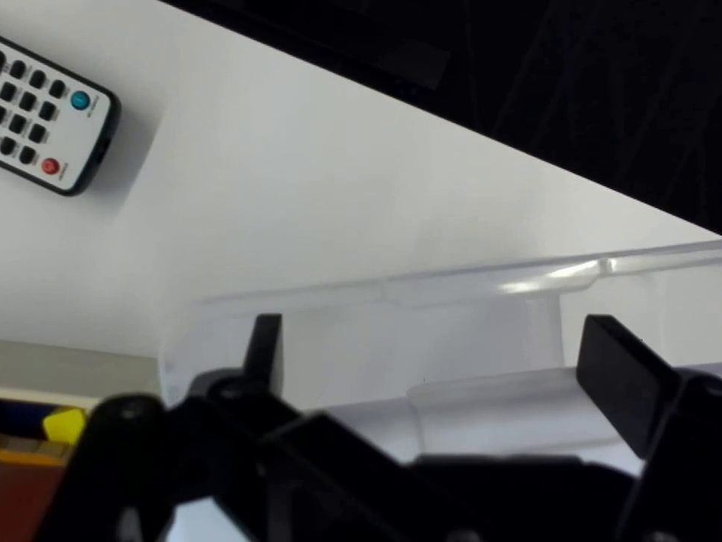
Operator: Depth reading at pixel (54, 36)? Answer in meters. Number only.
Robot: 0.241
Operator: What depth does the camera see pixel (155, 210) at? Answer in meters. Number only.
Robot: 0.255
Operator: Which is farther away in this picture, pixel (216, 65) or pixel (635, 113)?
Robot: pixel (635, 113)
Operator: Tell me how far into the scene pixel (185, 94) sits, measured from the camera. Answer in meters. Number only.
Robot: 0.252
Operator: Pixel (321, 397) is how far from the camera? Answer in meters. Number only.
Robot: 0.279
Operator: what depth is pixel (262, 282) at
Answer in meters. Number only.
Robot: 0.266
